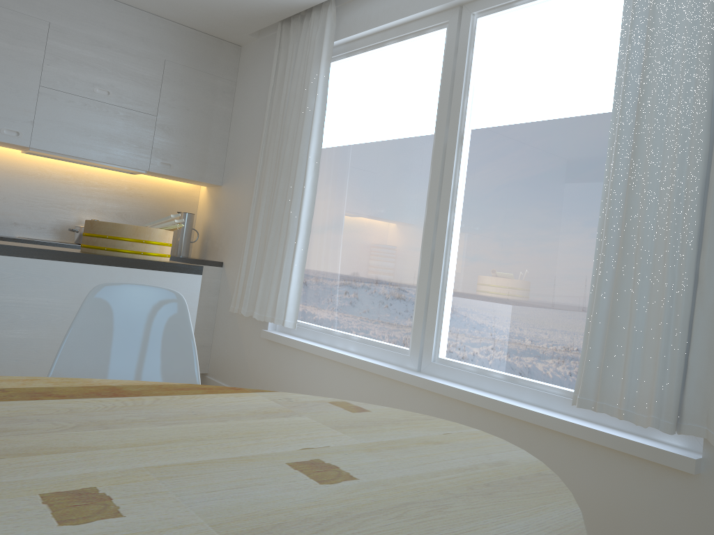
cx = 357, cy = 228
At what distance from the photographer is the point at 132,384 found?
127cm

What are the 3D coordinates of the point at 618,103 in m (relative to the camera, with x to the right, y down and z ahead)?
(1.02, -0.49, 2.40)

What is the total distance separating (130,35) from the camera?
4.45 metres

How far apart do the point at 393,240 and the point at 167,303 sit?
1.83m

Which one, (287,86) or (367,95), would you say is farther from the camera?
(287,86)

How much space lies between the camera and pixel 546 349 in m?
2.62

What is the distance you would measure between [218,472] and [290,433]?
239 mm

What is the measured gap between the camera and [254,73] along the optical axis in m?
4.78

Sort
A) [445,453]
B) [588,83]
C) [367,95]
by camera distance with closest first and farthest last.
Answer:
[445,453], [588,83], [367,95]

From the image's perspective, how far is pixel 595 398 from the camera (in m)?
2.24

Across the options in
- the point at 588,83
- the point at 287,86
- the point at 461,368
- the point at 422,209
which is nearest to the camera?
the point at 588,83

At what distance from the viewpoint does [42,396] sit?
1088 millimetres

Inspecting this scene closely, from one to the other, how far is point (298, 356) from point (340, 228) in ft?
2.75

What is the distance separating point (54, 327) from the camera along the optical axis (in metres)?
2.33

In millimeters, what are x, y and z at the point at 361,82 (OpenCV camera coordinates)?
(28, -916, 3868)

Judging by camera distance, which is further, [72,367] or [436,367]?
[436,367]

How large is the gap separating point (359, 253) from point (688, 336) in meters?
1.94

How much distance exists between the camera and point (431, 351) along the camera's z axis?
10.1ft

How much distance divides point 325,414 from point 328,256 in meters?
2.68

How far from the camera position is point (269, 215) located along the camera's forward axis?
163 inches

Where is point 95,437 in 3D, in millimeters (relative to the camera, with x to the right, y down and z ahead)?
(-380, 305, 897)

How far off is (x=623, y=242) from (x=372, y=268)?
62.8 inches

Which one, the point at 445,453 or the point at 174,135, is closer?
the point at 445,453
